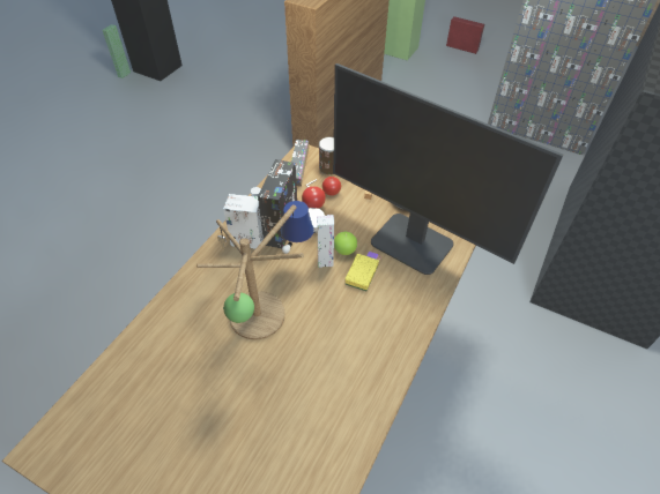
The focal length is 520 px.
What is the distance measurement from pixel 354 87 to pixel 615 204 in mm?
1056

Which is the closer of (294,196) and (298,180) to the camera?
(294,196)

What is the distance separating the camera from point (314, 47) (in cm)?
240.6

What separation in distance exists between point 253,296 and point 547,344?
142.7cm

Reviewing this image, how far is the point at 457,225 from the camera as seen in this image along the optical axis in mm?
1437

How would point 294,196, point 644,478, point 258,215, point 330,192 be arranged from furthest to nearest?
point 644,478
point 330,192
point 294,196
point 258,215

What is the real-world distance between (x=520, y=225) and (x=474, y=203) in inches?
5.06

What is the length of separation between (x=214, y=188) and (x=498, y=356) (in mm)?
1654

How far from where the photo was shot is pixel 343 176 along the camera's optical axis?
1.60 metres

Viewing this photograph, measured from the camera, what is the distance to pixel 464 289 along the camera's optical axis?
236.9 cm

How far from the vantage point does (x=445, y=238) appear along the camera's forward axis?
161.5 cm

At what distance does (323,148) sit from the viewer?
5.706ft

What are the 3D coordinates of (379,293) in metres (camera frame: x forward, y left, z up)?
(1.489, -0.143, -0.134)

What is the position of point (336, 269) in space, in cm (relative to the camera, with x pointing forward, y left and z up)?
(154.5, -2.1, -6.7)

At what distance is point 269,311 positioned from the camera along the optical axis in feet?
4.70

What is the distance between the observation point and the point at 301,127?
280.1cm

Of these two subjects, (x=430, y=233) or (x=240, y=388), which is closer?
(x=240, y=388)
